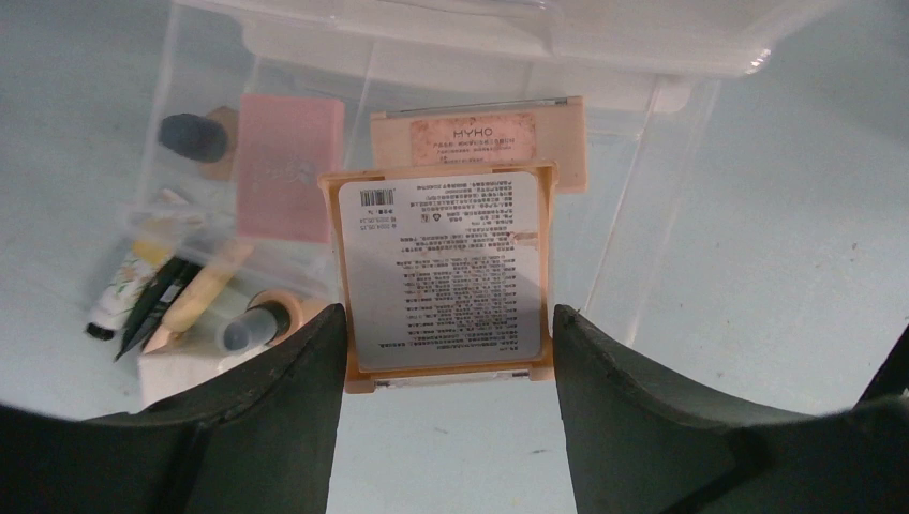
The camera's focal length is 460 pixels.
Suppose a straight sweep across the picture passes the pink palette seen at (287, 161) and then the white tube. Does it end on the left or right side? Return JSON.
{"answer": "left"}
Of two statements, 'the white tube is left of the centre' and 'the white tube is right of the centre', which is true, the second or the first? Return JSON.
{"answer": "the first"}
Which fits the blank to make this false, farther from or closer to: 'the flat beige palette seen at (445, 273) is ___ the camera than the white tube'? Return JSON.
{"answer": "farther from"}
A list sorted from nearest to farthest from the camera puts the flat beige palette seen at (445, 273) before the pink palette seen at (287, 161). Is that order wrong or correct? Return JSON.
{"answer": "correct"}
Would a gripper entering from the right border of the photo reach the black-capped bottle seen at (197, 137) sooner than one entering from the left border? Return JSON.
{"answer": "no"}
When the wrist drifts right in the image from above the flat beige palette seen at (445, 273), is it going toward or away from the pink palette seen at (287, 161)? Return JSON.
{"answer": "away from"}
